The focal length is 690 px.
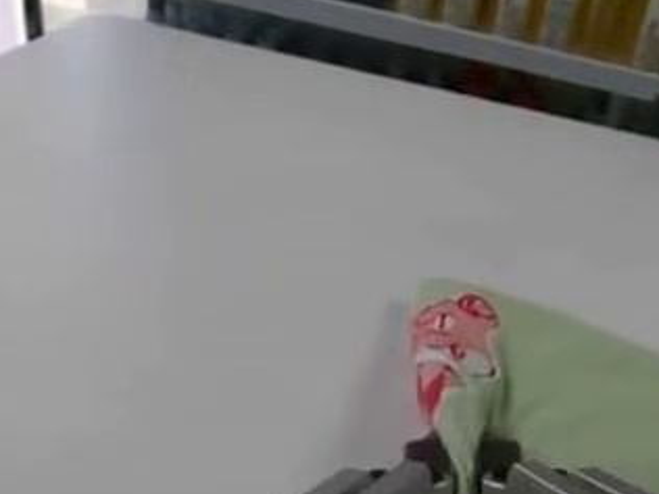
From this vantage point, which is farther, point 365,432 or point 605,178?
point 605,178

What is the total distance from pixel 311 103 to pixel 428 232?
6.18 inches

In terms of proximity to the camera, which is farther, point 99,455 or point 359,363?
point 359,363

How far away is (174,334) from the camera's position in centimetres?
26.5

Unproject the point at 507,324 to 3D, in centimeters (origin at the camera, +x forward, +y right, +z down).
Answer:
(28.2, 7.5, 3.2)

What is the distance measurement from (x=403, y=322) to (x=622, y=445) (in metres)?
0.101

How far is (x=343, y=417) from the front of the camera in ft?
0.784

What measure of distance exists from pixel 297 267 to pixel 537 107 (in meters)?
1.021

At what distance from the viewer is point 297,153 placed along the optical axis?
0.407 metres

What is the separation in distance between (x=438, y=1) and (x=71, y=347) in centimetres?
91.5

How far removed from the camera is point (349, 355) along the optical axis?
26.8 centimetres

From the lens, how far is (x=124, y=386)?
0.240 meters

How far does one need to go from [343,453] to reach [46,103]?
291mm

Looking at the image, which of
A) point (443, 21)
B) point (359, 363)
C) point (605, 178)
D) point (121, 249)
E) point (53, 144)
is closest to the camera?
point (359, 363)

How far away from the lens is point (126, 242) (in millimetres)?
313

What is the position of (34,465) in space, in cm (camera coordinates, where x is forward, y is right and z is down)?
(20.9, -8.5, 6.4)

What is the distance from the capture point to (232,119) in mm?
430

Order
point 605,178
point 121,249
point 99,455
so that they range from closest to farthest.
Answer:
point 99,455 → point 121,249 → point 605,178

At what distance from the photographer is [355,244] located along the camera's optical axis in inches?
13.25

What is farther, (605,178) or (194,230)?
(605,178)

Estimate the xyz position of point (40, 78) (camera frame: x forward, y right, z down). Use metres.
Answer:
(0.444, -0.171, -0.100)

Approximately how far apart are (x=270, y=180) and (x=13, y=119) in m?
0.140

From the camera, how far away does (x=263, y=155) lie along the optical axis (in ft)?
1.312
